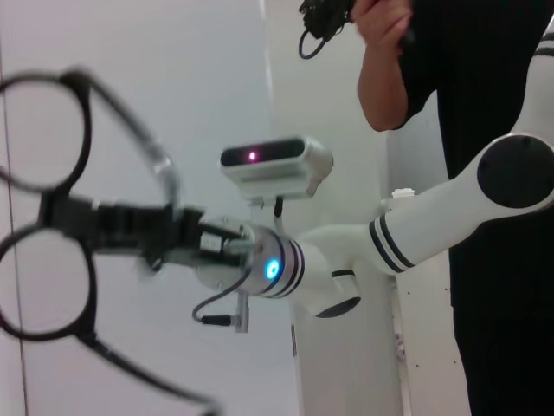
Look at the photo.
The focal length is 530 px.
- What's the distance to point (x=168, y=346) from the camera position?
- 76.7 cm
- Which is further off, point (x=372, y=343) or point (x=250, y=18)?
- point (x=372, y=343)
- Could you estimate how far point (x=332, y=209) is from the camera?
- 185.9 cm
- How far away does point (x=122, y=181) sit from the point where this was shot?
- 78.9 cm
